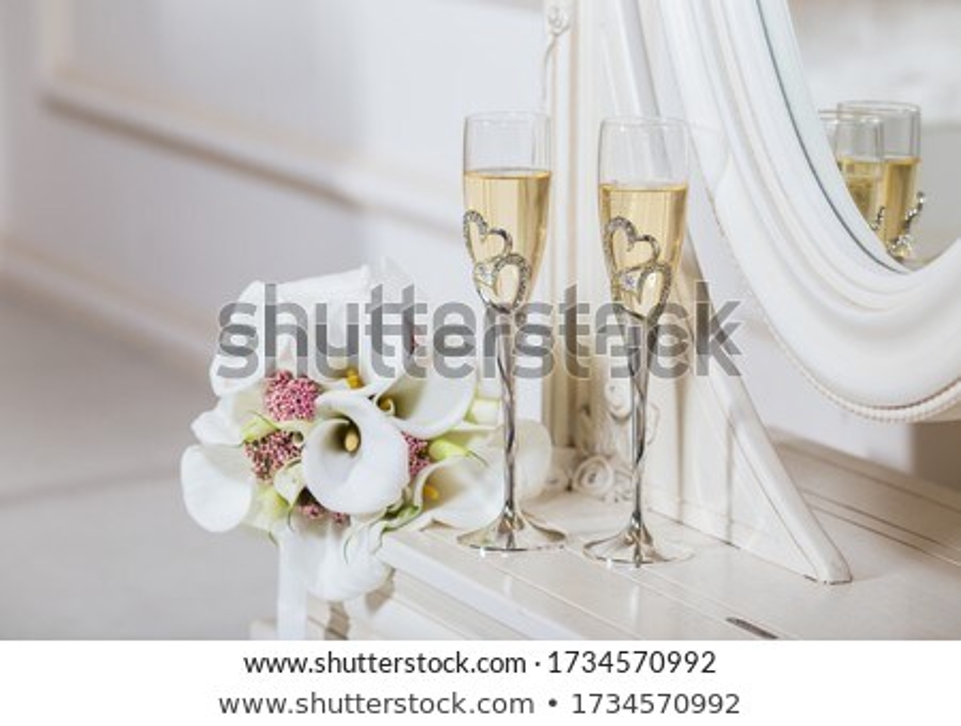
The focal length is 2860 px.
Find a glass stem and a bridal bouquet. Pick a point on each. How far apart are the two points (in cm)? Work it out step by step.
Glass stem: pixel (639, 400), depth ≈ 163.8 cm
Bridal bouquet: pixel (340, 434), depth ≈ 170.9 cm
Difference across the image ≈ 17.6 cm
Depth difference = 170.9 - 163.8 = 7.1 cm
Total distance = √(difference across the image² + depth difference²) = √(17.6² + 7.1²) = 19.0 cm
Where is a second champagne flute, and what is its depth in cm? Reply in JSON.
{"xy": [639, 280], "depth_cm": 159.5}
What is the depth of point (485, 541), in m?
1.682
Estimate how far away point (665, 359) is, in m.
1.692
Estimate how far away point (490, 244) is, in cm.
163.0
